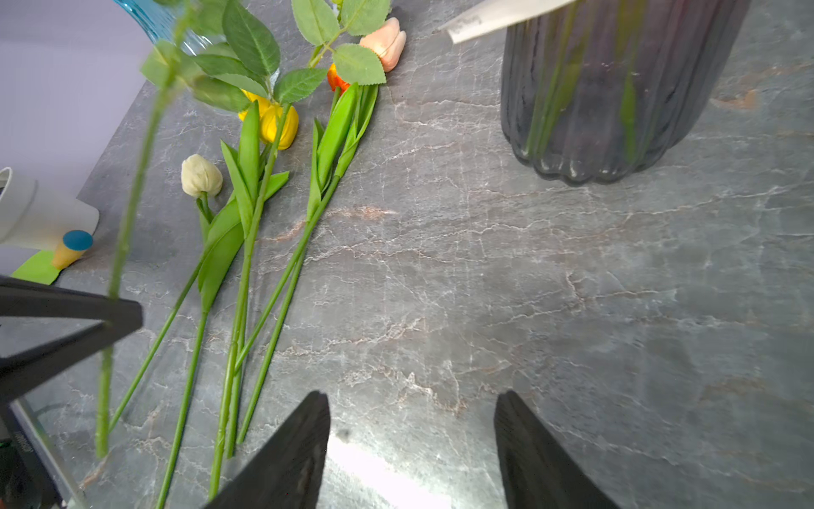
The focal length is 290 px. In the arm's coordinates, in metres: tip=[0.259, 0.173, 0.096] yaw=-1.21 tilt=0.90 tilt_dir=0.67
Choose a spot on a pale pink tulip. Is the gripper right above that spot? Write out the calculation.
Pale pink tulip: at (386, 41)
Going straight down, the gripper lands at: (462, 393)
Gap right in the picture ≈ -0.048 m
Gap up in the picture ≈ 0.274 m
Picture right, in the arm's axes = (cos(yaw), sin(yaw)) = (cos(-1.21), sin(-1.21)) = (0.353, -0.936)
Picture up, in the arm's axes = (-sin(yaw), cos(yaw)) = (0.936, 0.353)
Move = gap right × picture right + gap up × picture up = -0.048 × (0.353, -0.936) + 0.274 × (0.936, 0.353) = (0.240, 0.142) m
New position = tip + move = (0.259, 0.173) + (0.240, 0.142) = (0.499, 0.315) m
Length of the move = √(0.240² + 0.142²) = 0.279 m
Lined up (within 0.02 m)? 0.279 ≥ 0.02, so no
